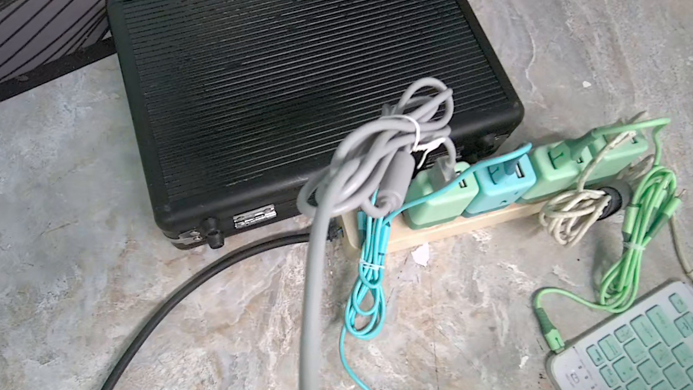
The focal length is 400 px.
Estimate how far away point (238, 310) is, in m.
0.322
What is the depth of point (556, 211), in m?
0.292
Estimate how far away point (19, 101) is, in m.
0.369
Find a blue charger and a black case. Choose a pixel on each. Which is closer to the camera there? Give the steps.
Blue charger: at (505, 179), depth ≈ 27.2 cm
Black case: at (265, 54), depth ≈ 31.7 cm
Comparison: 27.2 < 31.7
Answer: blue charger
